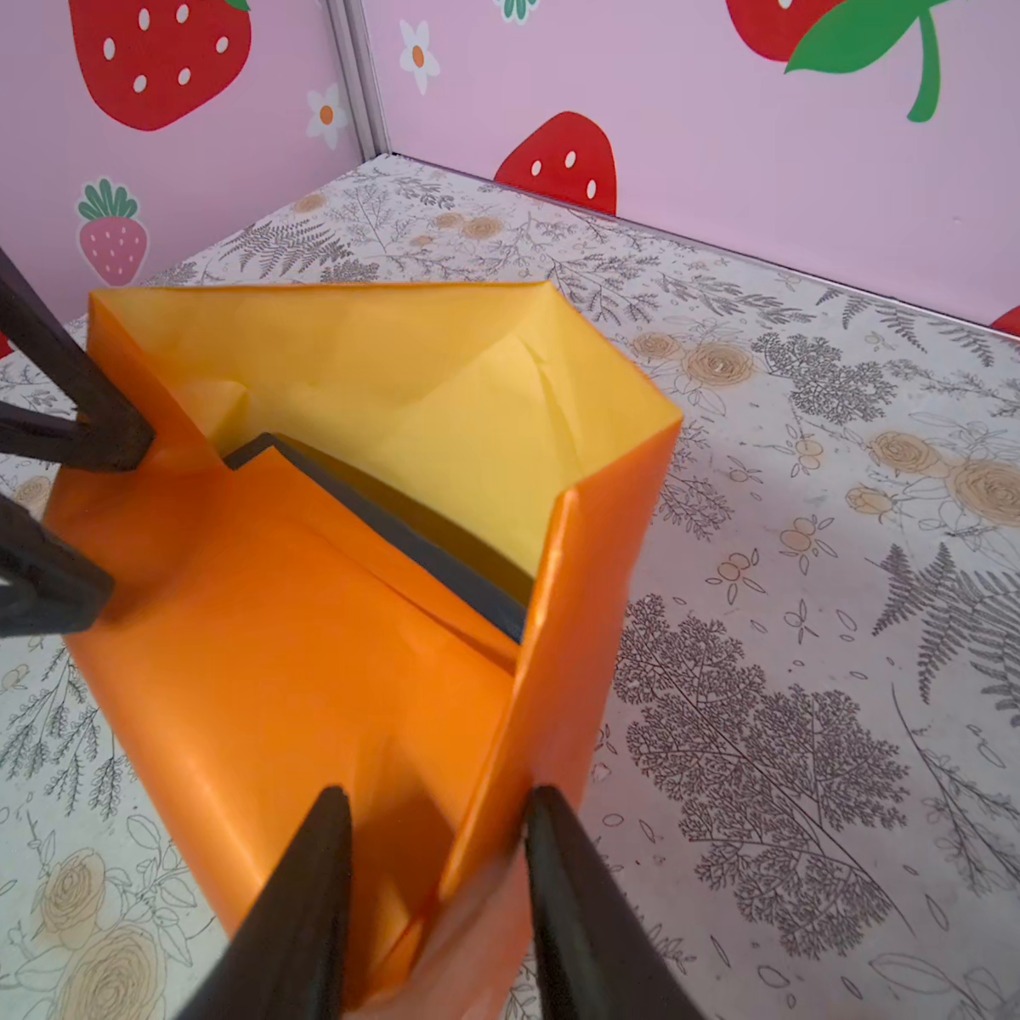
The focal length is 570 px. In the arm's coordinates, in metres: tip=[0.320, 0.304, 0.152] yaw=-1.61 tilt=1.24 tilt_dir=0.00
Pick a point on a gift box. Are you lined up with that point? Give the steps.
Gift box: at (282, 660)
Where the gripper would land, going straight down: (444, 828)
Gap right in the image ~ -0.034 m
Gap up in the image ~ 0.031 m
Image right, in the arm's axes = (cos(yaw), sin(yaw)) = (cos(-1.61), sin(-1.61)) = (-0.039, -0.999)
Image up, in the arm's axes = (-sin(yaw), cos(yaw)) = (0.999, -0.039)
Move = gap right * image right + gap up * image up = -0.034 * (-0.039, -0.999) + 0.031 * (0.999, -0.039) = (0.032, 0.033) m
New position = tip + move = (0.320, 0.304) + (0.032, 0.033) = (0.352, 0.337) m
Distance to move = sqrt(0.032**2 + 0.033**2) = 0.046 m
Lined up (within 0.02 m)? 0.046 >= 0.02, so no
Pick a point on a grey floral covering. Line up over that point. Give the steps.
Grey floral covering: at (928, 770)
Where the gripper would land, going straight down: (444, 828)
Gap right in the image ~ 0.163 m
Gap up in the image ~ 0.050 m
Image right, in the arm's axes = (cos(yaw), sin(yaw)) = (cos(-1.61), sin(-1.61)) = (-0.039, -0.999)
Image up, in the arm's axes = (-sin(yaw), cos(yaw)) = (0.999, -0.039)
Move = gap right * image right + gap up * image up = 0.163 * (-0.039, -0.999) + 0.050 * (0.999, -0.039) = (0.044, -0.165) m
New position = tip + move = (0.320, 0.304) + (0.044, -0.165) = (0.364, 0.139) m
Distance to move = sqrt(0.044**2 + (-0.165)**2) = 0.171 m
Already lined up (within 0.02 m)? 0.171 >= 0.02, so no
